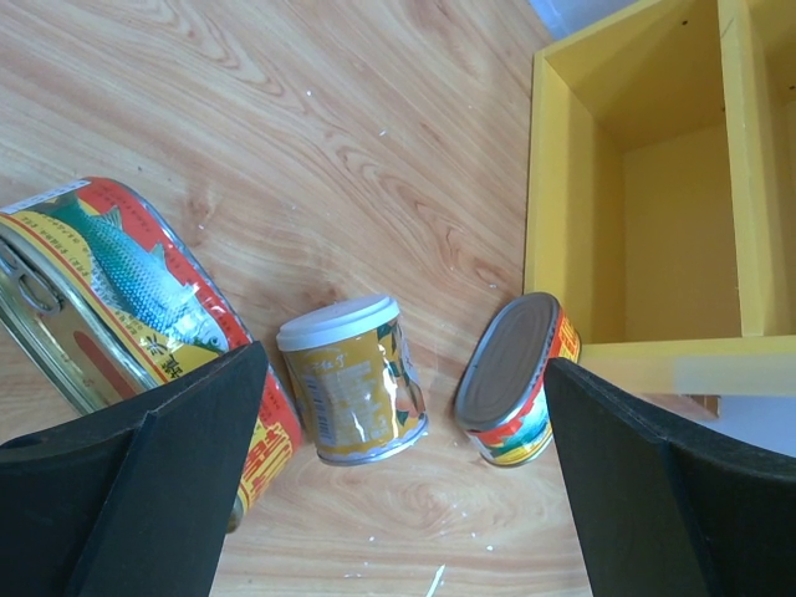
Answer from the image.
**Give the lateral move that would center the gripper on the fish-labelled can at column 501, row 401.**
0.067m right

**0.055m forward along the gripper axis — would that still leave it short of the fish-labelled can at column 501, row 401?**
yes

